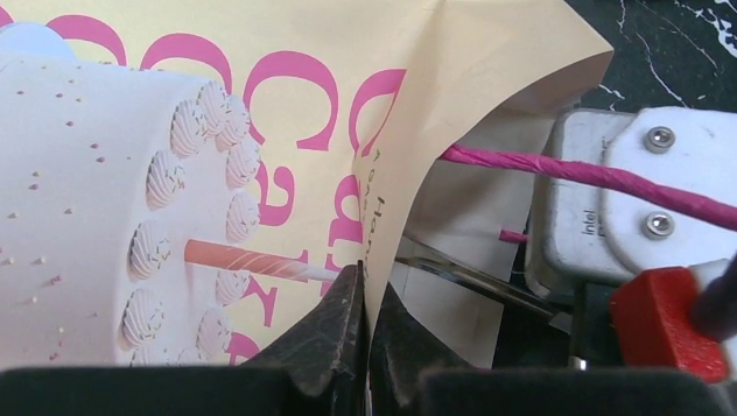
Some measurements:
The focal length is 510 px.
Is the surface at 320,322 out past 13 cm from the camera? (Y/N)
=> N.
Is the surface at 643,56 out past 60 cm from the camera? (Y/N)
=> N.
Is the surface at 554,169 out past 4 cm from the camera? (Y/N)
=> Y.
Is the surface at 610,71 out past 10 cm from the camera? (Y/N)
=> Y.
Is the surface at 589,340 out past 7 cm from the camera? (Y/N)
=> Y.
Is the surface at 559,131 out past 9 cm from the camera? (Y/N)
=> Y.
